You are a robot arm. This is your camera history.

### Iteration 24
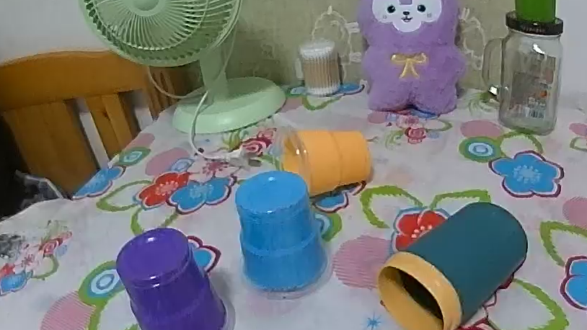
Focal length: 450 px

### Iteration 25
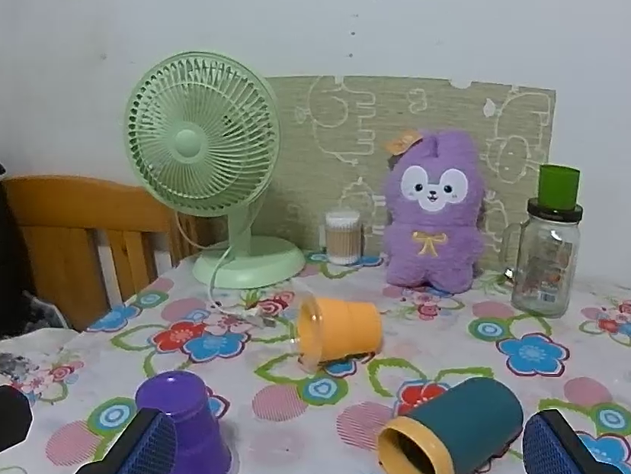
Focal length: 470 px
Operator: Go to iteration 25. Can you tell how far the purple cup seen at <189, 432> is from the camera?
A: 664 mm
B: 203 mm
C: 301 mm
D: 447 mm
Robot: C
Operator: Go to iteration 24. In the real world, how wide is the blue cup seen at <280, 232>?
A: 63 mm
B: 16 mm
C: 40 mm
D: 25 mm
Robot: A
